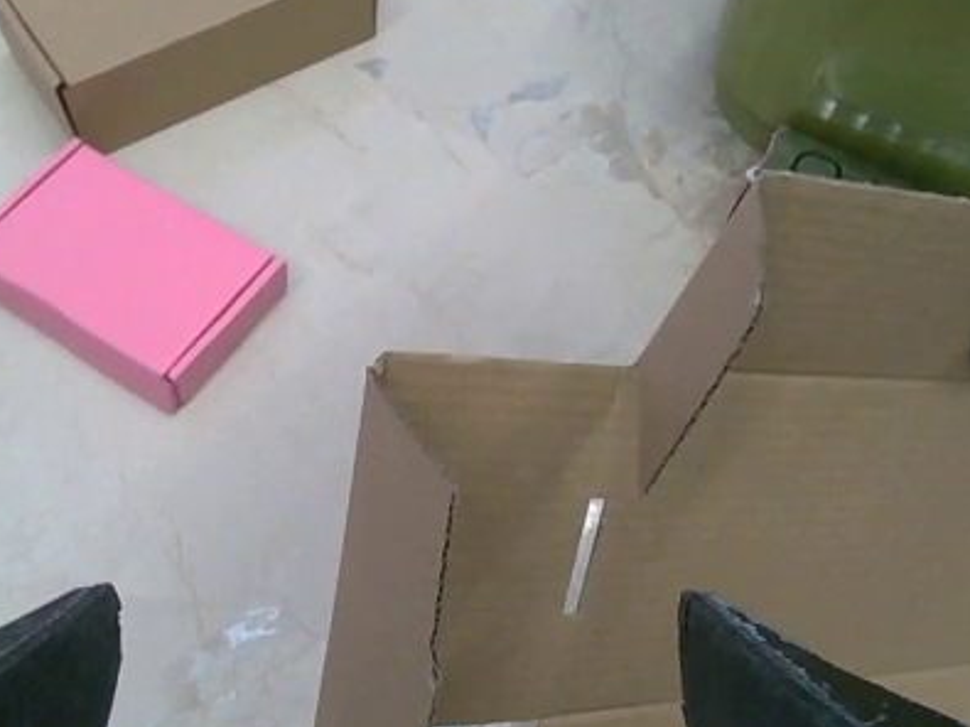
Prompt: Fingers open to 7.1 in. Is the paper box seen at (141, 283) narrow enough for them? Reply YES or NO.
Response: YES

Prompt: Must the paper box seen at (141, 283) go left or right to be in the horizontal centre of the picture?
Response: right

